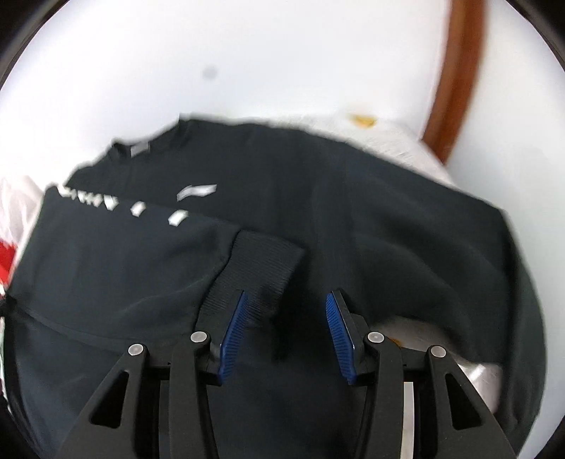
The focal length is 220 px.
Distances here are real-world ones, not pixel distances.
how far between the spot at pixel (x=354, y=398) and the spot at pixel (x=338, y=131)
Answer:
32.6cm.
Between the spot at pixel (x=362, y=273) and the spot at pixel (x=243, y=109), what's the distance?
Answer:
29.1cm.
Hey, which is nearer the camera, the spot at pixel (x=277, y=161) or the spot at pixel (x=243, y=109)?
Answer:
The spot at pixel (x=277, y=161).
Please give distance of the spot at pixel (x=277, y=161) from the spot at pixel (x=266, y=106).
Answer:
13.3cm.
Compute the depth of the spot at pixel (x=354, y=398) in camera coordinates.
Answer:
11.1cm.
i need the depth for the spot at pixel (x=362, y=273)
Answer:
14.9cm.
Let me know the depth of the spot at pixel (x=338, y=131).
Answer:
29.3cm.
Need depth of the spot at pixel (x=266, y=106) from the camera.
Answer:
29.0cm.
